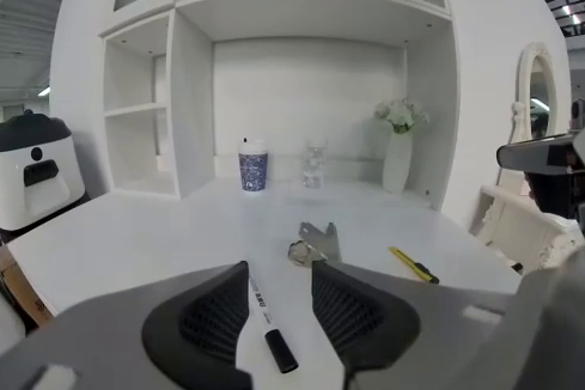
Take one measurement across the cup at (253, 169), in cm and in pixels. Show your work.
True size ≈ 13.5 cm
Edges: (253, 140), (253, 190)
Apparent size = 190 − 140 = 50 px
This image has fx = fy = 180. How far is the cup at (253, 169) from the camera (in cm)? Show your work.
Depth = focal length × true size ÷ apparent size = 180 × 13.5 ÷ 50 = 48.6 cm
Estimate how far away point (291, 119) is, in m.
0.607
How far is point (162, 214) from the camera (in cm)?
36.5
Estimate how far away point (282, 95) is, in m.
0.587
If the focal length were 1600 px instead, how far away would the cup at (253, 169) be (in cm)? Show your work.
Depth = focal length × true size ÷ apparent size = 1600 × 13.5 ÷ 50 = 432.0 cm
